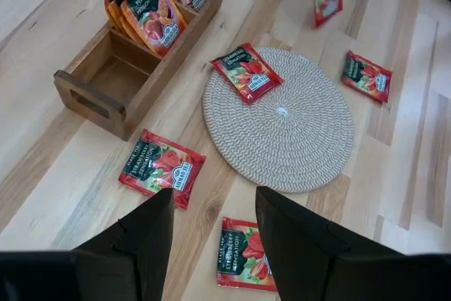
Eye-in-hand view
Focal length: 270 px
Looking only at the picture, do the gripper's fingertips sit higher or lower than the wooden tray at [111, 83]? lower
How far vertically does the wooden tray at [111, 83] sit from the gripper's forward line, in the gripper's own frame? up: 2.5 centimeters
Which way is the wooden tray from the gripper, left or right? left
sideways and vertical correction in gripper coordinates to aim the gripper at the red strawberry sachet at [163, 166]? left: 4.1 centimeters, down: 5.6 centimeters
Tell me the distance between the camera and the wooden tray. 30.7 centimeters
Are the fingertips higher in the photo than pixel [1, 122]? no
